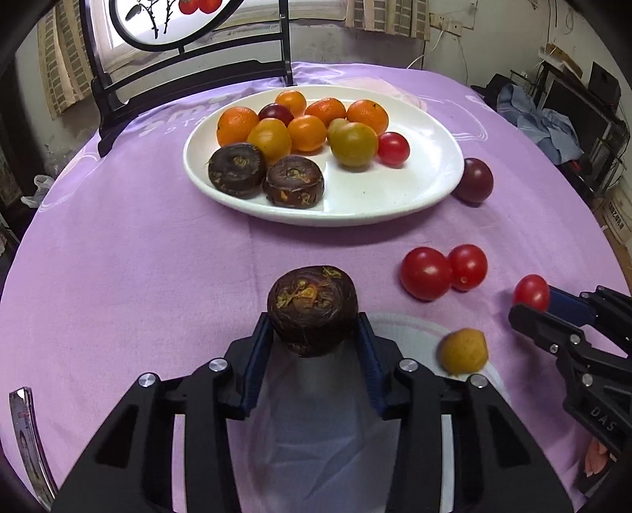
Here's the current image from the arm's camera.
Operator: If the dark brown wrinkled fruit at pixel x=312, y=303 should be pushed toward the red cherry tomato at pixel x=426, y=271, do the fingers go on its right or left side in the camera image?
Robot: left
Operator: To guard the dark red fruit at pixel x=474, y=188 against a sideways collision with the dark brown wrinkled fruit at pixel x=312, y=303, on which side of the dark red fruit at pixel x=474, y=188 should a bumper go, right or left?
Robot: left
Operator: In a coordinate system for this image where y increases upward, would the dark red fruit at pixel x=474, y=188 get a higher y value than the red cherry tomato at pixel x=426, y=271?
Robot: yes
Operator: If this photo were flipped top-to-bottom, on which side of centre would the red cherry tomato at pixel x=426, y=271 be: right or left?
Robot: right
